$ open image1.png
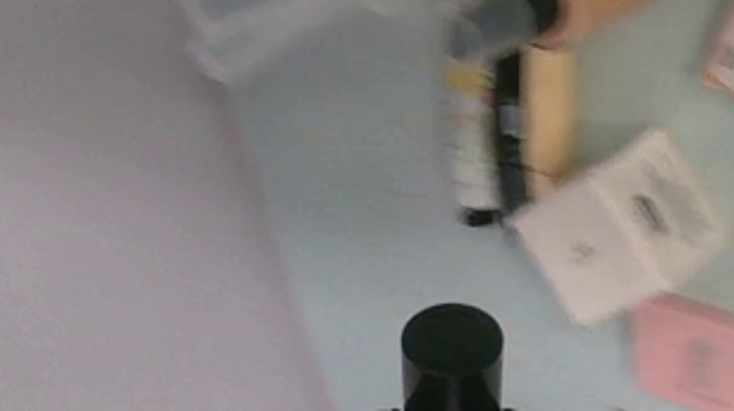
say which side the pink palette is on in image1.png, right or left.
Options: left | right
right
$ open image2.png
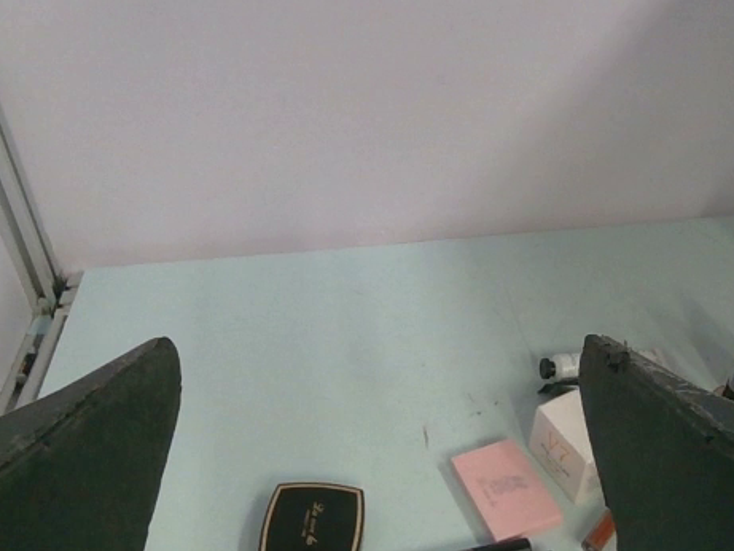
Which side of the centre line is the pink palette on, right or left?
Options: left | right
right
